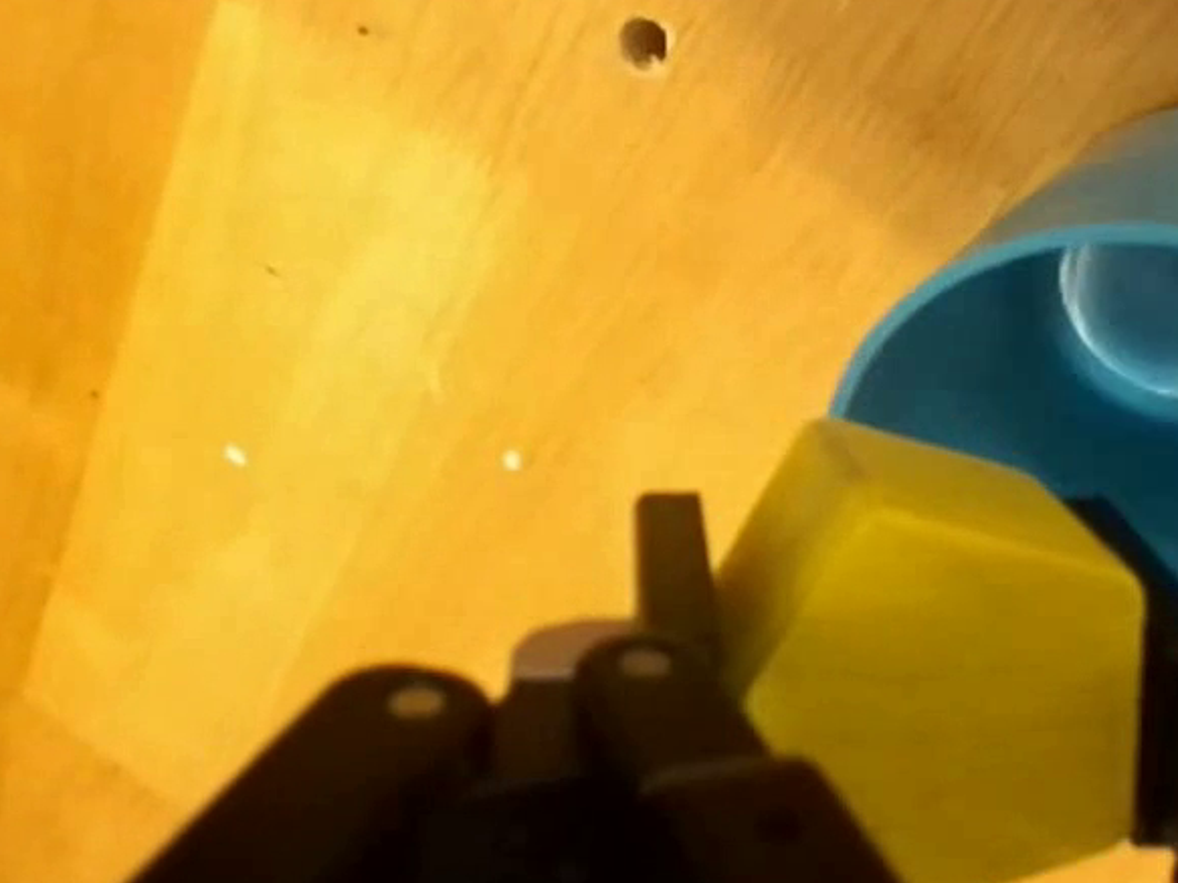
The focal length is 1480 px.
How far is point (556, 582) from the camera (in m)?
0.36
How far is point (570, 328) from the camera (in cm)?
31.7
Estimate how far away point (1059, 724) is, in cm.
13.5
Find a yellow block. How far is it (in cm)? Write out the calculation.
Pixel: (960, 704)
Endpoints: (774, 475), (1124, 839)
Size in pixels = sqrt((1124 - 774)^2 + (839 - 475)^2) = 505 px
Real size: about 4.7 cm
Depth = focal length * real size / size in pixels = 1480 * 4.7 / 505 = 13.8 cm
